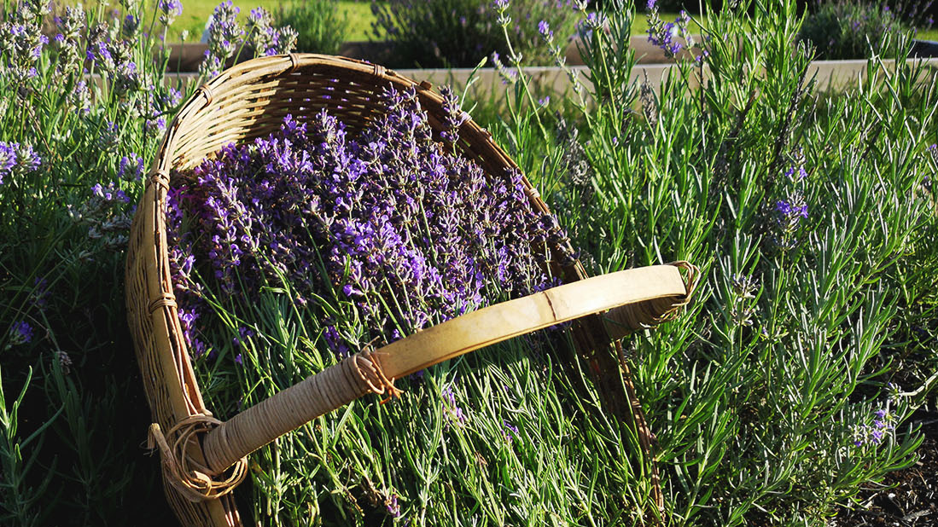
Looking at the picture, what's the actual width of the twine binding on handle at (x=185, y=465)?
5.9 cm
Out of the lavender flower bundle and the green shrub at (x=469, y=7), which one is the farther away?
the green shrub
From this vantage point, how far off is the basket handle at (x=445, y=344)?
64.7 cm
